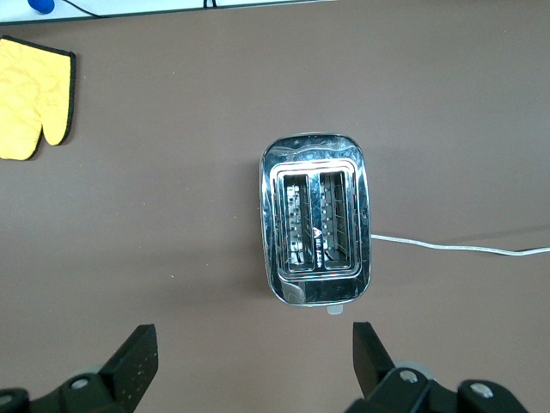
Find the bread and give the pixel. This photo doesn't show any bread.
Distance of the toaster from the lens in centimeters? 47.3 centimeters
